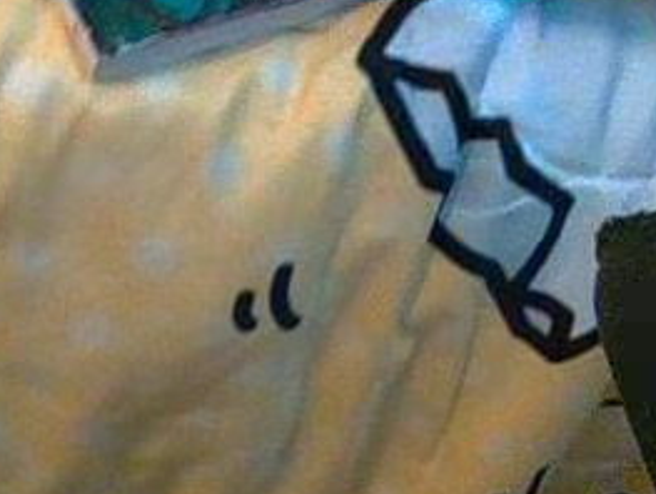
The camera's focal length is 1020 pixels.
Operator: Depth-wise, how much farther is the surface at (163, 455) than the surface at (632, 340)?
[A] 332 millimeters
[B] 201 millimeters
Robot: B
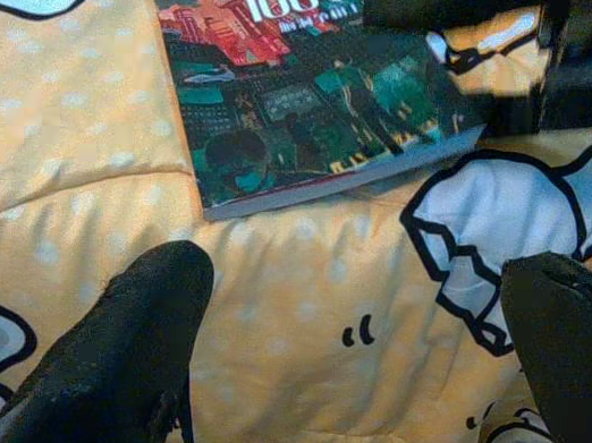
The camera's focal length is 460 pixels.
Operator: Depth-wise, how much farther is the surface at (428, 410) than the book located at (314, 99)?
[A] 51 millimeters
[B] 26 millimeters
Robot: A
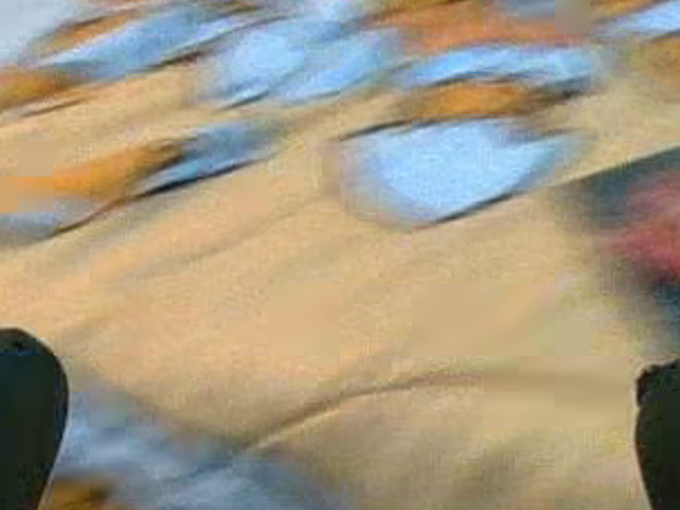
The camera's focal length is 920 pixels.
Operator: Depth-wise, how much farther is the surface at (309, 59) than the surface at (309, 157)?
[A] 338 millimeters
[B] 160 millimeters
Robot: B
